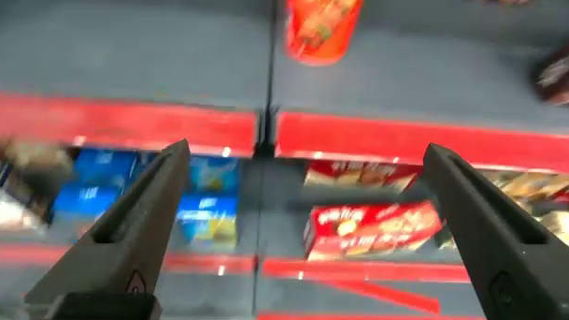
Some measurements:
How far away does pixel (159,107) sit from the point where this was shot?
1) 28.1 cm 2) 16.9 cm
1) 28.1 cm
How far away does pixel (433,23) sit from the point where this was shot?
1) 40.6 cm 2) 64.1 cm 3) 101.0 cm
1) 40.6 cm
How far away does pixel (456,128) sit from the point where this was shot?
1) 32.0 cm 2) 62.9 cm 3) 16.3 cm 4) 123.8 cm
1) 32.0 cm
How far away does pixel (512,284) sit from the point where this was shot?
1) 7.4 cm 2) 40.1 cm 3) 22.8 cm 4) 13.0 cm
1) 7.4 cm
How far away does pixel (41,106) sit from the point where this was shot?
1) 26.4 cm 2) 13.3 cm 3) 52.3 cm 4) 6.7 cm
1) 26.4 cm
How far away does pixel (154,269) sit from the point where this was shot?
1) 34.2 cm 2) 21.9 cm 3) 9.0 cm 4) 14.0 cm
3) 9.0 cm
